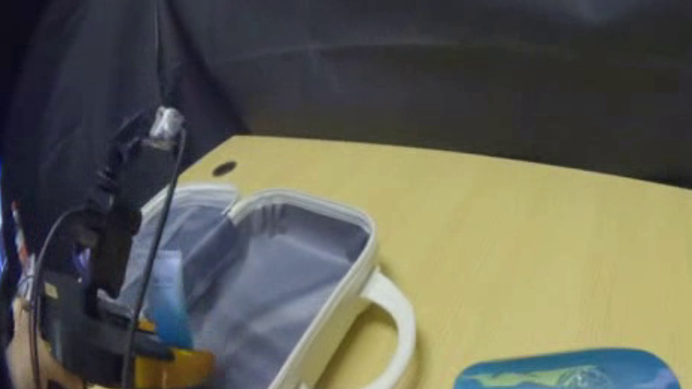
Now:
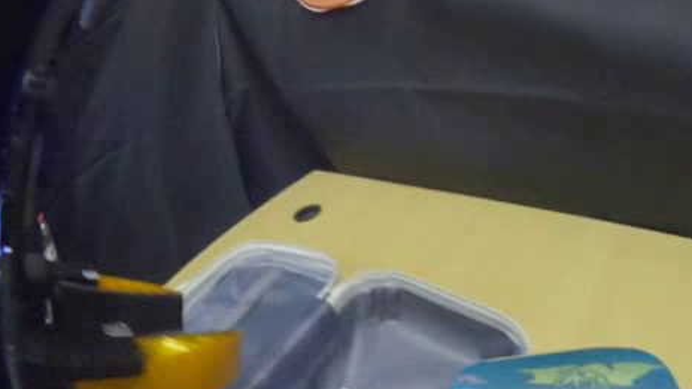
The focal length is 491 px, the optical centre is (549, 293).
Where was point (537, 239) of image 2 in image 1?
[416, 172]
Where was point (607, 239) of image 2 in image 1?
[480, 169]
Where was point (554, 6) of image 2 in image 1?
out of view
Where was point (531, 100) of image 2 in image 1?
[411, 51]
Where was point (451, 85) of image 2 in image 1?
[342, 44]
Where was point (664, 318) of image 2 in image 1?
[521, 228]
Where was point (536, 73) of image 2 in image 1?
[414, 27]
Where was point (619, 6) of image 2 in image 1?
out of view
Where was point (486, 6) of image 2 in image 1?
out of view
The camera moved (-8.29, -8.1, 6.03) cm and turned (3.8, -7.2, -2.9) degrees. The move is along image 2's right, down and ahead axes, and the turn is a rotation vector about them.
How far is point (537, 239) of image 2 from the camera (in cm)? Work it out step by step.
Same point in image 1: (416, 172)
Lens distortion: too large to triangulate
Depth: about 65.7 cm
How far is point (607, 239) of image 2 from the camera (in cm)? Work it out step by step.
Same point in image 1: (480, 169)
Lens distortion: too large to triangulate
Depth: about 65.7 cm
